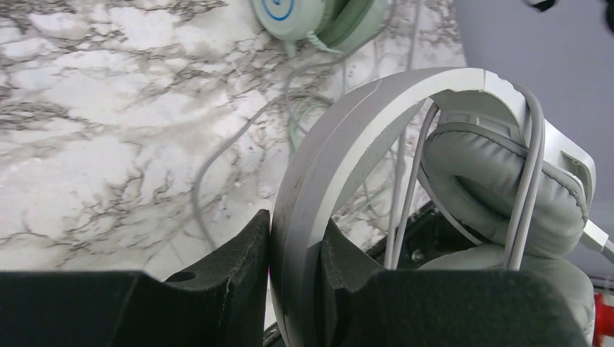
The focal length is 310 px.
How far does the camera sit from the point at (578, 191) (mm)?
It's about 139mm away.

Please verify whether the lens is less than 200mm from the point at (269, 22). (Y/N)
N

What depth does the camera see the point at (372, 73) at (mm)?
It's about 514mm away.

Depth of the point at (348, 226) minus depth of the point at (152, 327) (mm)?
428mm behind.

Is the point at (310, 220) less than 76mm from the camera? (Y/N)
N

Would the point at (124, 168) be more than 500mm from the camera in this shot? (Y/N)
N

